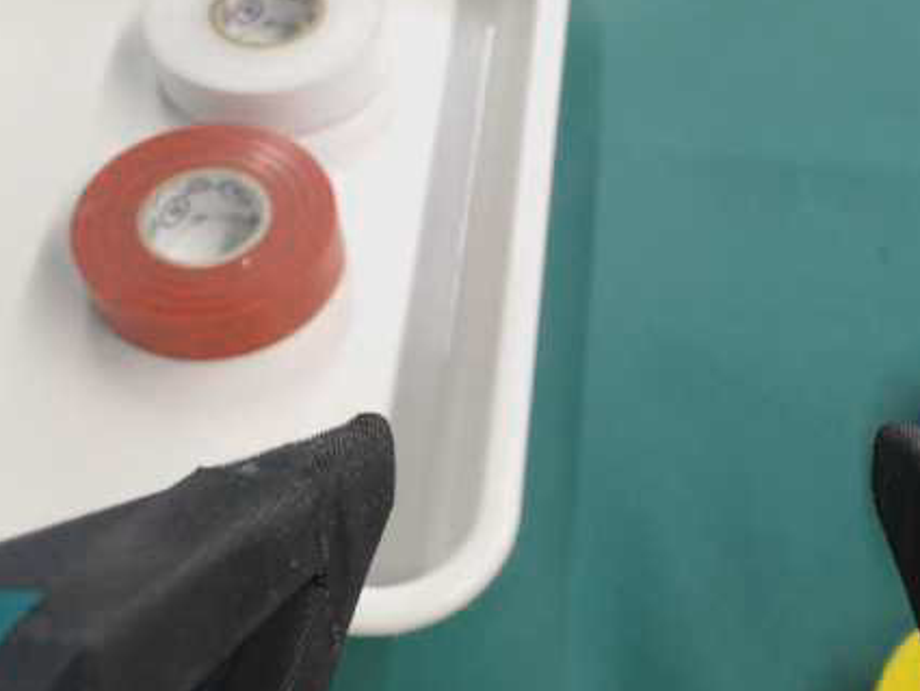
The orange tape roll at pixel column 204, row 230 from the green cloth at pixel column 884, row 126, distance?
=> Estimated: 21.8cm.
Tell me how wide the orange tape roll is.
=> Probably around 7.2cm.
